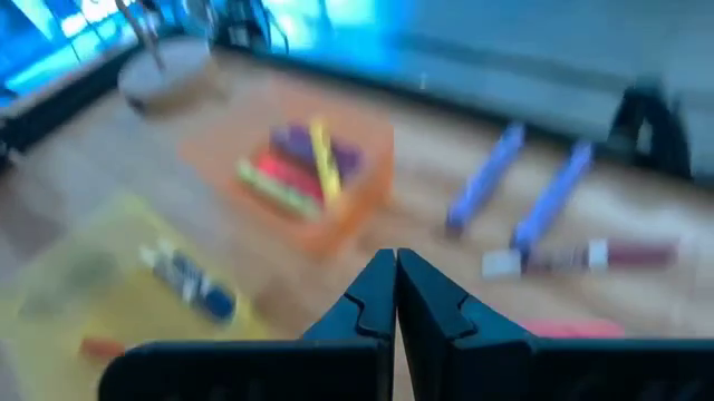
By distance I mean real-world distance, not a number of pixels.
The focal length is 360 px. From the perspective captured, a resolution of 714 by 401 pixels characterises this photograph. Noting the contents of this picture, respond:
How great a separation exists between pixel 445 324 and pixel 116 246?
1.347ft

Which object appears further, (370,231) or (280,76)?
(280,76)

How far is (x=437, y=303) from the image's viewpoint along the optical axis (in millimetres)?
70

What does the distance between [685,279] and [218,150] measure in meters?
0.456

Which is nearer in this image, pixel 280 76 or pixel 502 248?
pixel 502 248

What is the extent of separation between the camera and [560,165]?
331mm

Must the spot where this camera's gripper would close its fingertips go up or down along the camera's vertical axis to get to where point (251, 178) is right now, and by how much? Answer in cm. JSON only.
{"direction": "up", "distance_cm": 4.3}

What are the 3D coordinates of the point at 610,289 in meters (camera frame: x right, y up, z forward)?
(0.179, -0.063, 0.259)

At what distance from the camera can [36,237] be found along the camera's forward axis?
0.404 metres

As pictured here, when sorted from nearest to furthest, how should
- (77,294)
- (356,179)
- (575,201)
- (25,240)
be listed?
(356,179) → (575,201) → (77,294) → (25,240)

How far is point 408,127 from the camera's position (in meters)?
0.400

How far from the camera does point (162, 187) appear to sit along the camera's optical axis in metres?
0.415

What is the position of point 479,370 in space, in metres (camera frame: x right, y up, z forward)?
(0.015, -0.022, 0.048)

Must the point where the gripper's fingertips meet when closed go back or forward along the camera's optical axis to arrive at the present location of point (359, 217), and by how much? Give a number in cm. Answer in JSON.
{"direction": "forward", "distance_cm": 21.5}

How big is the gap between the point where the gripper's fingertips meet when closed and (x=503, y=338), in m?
0.053

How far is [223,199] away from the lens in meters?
0.384

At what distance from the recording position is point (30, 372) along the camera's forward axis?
0.304 m

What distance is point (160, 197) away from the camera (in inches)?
15.95

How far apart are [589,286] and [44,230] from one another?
21.63 inches

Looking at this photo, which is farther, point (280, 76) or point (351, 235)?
point (280, 76)

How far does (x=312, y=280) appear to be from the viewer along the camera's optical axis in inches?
12.10

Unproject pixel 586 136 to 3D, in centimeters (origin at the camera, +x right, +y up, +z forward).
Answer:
(20.7, 6.1, 33.2)

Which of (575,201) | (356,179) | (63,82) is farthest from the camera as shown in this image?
(63,82)

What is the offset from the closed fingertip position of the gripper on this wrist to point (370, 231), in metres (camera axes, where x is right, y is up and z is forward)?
(-0.003, -0.007, 0.217)

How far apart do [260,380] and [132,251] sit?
0.397m

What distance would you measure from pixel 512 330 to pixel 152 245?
1.254ft

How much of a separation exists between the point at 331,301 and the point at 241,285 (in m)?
0.085
